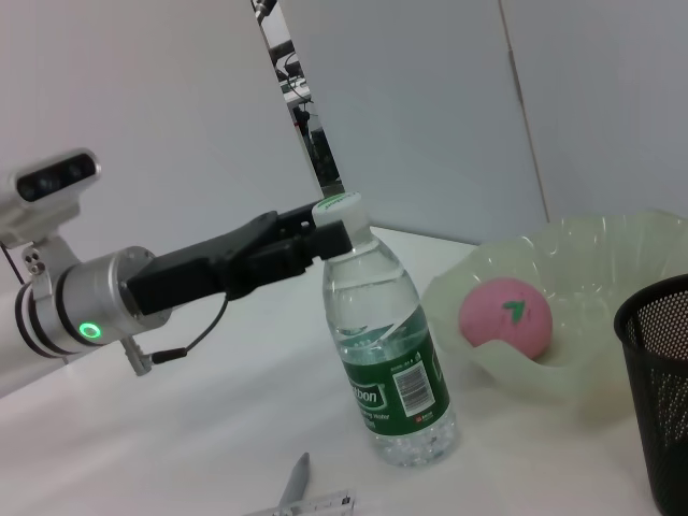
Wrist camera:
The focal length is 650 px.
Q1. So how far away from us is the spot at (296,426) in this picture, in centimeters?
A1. 51.2 centimetres

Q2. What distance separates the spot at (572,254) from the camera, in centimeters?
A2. 56.0 centimetres

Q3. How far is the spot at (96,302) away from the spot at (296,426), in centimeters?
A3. 19.2 centimetres

